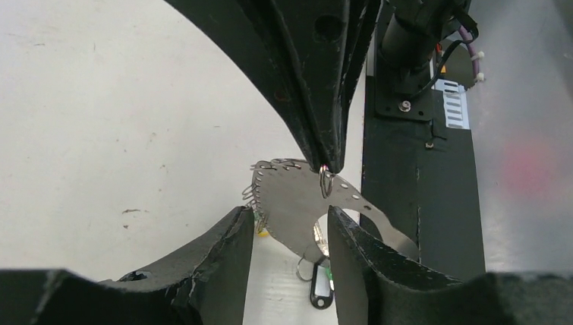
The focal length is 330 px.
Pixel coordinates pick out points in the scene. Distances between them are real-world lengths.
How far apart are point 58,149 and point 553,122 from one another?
1.909 ft

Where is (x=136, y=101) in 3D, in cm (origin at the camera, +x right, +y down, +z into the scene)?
(-17.5, -7.1, 38.9)

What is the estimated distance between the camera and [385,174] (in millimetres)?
360

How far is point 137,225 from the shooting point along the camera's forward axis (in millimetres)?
327

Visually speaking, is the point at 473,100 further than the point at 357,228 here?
Yes

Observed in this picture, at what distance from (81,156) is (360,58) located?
0.337 metres

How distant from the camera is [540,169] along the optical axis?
14.57 inches

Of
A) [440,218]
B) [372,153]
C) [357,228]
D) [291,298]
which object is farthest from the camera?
[372,153]

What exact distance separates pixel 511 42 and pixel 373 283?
52.4 cm

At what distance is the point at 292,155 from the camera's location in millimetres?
366

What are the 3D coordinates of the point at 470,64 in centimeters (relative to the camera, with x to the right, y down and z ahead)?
(24.4, -13.0, 43.3)

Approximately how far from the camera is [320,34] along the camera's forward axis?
9.4 cm

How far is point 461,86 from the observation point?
41.7 cm

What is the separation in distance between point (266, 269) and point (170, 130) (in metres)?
0.187

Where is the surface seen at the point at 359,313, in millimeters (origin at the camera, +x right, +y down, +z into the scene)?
(18, 36, 78)

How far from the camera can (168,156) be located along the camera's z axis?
361 millimetres

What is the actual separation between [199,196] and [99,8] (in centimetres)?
30.8

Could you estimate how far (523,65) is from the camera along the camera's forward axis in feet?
1.432

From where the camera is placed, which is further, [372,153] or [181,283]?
[372,153]

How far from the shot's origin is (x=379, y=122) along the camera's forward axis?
0.388 metres

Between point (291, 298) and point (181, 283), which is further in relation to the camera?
point (291, 298)

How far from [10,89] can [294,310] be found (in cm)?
40.8

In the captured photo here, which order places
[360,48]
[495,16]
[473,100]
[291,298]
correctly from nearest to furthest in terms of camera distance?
1. [360,48]
2. [291,298]
3. [473,100]
4. [495,16]
